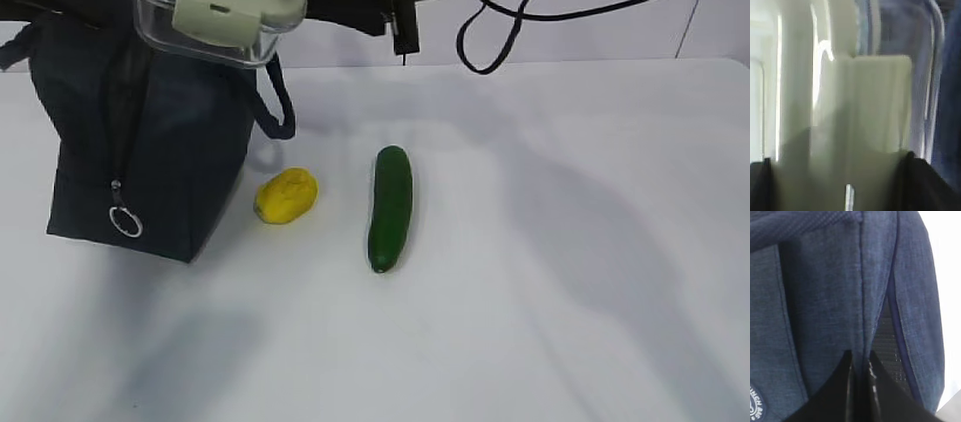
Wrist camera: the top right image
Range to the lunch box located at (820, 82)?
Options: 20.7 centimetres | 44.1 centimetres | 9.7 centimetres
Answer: 9.7 centimetres
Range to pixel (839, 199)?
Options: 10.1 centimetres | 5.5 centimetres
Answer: 10.1 centimetres
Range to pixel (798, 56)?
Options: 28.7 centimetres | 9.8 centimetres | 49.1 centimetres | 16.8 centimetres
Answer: 9.8 centimetres
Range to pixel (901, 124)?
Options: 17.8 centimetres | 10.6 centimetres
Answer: 10.6 centimetres
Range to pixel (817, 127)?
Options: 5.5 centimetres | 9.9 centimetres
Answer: 9.9 centimetres
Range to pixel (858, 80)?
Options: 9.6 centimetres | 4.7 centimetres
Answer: 9.6 centimetres
